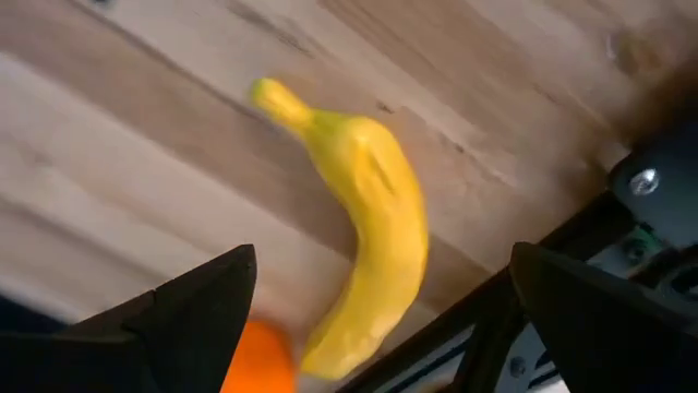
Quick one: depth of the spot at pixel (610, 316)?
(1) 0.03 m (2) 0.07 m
(2) 0.07 m
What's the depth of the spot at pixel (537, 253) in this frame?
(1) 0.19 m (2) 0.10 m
(2) 0.10 m
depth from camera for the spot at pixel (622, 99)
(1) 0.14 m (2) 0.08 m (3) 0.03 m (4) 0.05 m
(1) 0.14 m
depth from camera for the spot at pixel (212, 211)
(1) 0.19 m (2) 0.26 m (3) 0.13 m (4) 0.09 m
(1) 0.19 m
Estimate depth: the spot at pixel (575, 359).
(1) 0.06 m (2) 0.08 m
(2) 0.08 m
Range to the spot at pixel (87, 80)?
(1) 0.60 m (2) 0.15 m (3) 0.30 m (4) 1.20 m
(2) 0.15 m
